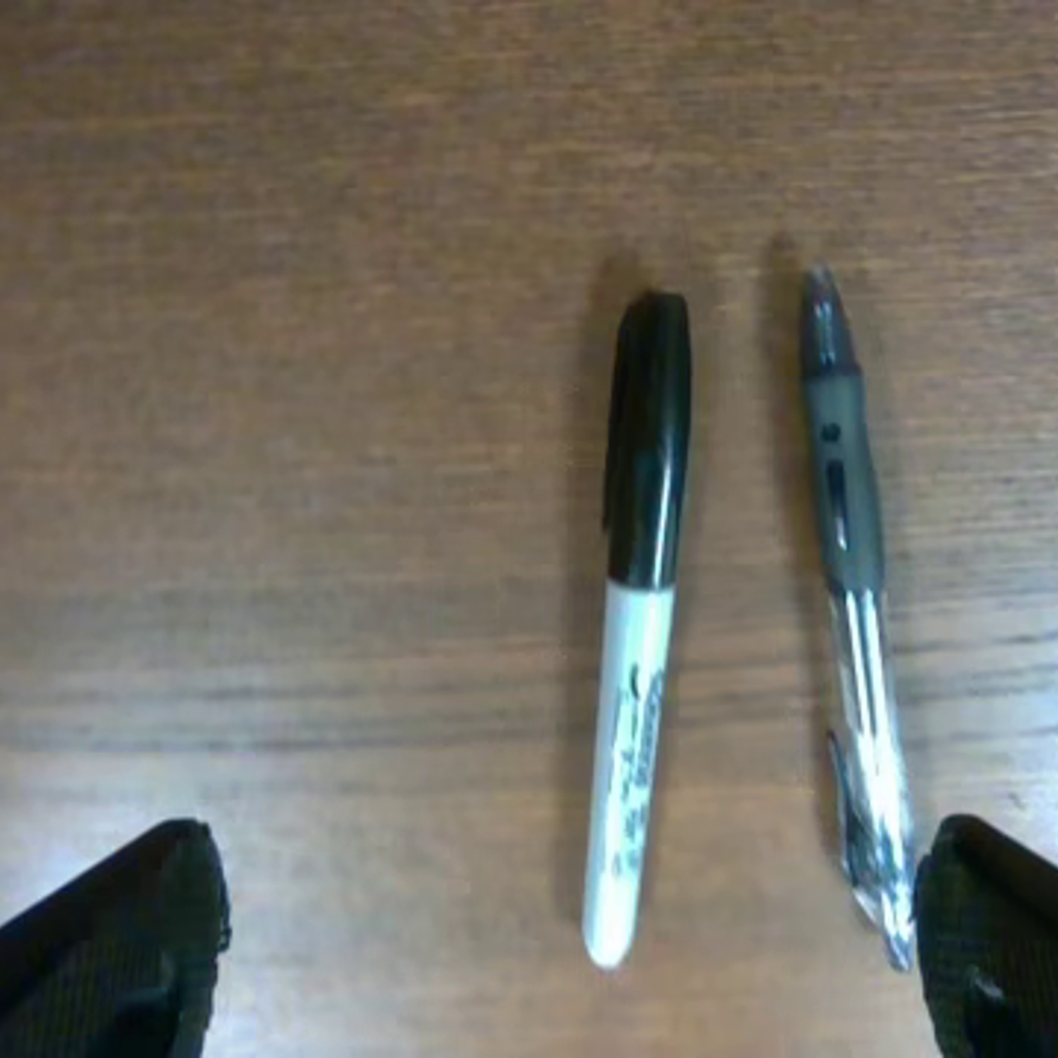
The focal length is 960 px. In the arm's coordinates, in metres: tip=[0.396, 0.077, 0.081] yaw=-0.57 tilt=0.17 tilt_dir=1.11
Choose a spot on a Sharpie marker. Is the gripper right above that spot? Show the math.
Sharpie marker: at (648, 456)
Where the gripper would land: (591, 577)
Error right in the image ≈ 0.010 m
Error up in the image ≈ 0.025 m
Image right, in the arm's axes = (cos(yaw), sin(yaw)) = (cos(-0.57), sin(-0.57)) = (0.842, -0.540)
Image up, in the arm's axes = (-sin(yaw), cos(yaw)) = (0.540, 0.842)
Move = error right · image right + error up · image up = 0.010 · (0.842, -0.540) + 0.025 · (0.540, 0.842) = (0.022, 0.016) m
New position = tip + move = (0.396, 0.077) + (0.022, 0.016) = (0.418, 0.093) m
Distance to move = √(0.022² + 0.016²) = 0.027 m
Lined up (within 0.02 m)? 0.027 ≥ 0.02, so no
